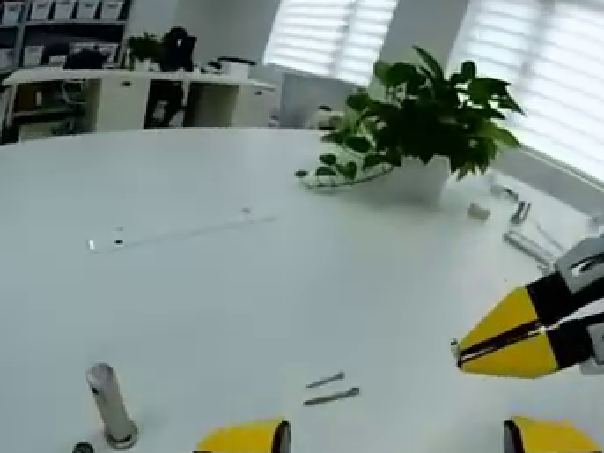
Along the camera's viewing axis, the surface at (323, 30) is 3.38 m out.
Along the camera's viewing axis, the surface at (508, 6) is 1.99 m out.
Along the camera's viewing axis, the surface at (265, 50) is 4.05 m out.
